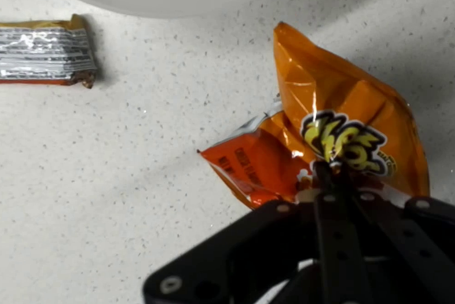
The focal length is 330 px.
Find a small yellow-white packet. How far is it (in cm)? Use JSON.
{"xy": [27, 52], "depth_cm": 21.9}
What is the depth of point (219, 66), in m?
0.240
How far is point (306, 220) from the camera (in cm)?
11.7
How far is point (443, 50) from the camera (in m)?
0.227
